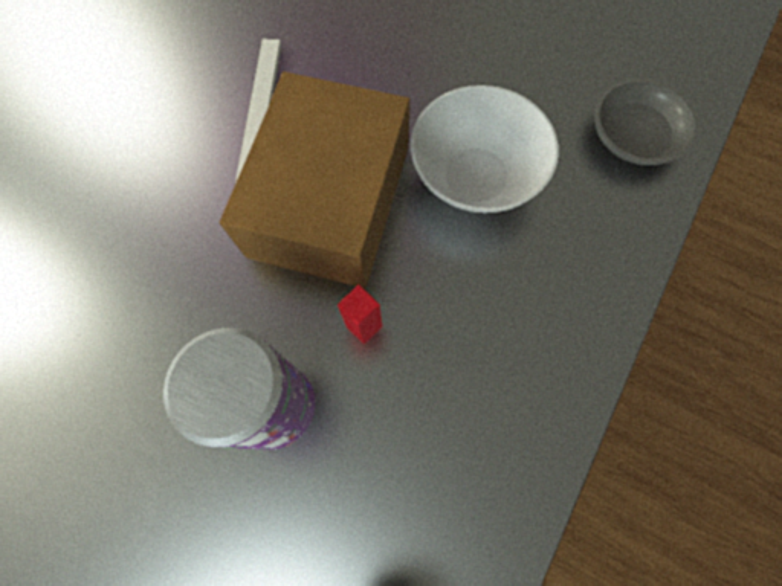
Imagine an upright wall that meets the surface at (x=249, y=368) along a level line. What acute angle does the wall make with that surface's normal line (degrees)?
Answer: 0°.
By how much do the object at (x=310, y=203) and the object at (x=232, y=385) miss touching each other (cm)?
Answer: 7.9 centimetres.
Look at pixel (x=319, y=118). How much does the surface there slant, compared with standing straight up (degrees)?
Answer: 90°.
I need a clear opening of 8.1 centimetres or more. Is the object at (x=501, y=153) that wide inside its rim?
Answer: Yep.
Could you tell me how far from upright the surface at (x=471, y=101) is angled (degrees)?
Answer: 28°.
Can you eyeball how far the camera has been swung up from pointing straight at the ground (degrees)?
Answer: 19°.
